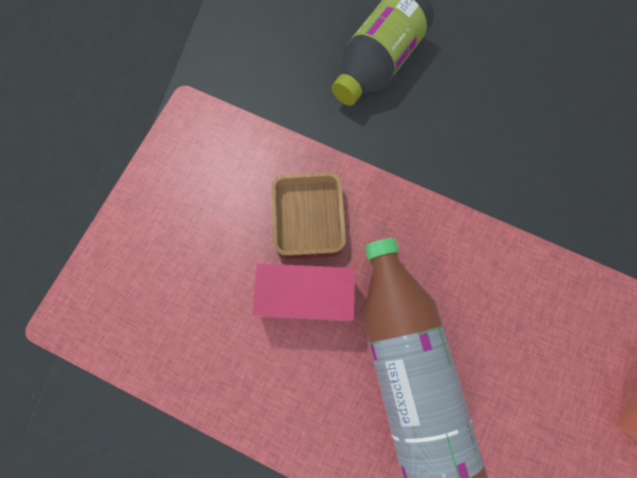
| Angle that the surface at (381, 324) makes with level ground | 42° |
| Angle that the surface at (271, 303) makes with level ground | 0° |
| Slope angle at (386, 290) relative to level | 36° |
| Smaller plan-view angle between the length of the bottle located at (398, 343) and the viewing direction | 14° |
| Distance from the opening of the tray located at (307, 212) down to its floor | 18 mm |
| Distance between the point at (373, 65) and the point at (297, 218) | 172 mm |
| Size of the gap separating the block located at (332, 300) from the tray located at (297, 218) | 14 mm |
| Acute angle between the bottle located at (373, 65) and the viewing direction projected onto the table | 35° |
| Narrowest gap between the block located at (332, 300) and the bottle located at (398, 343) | 9 mm |
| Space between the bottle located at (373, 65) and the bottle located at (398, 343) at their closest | 154 mm |
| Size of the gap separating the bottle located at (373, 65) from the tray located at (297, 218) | 80 mm |
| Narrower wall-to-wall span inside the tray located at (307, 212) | 63 mm |
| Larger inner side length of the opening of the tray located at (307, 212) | 76 mm |
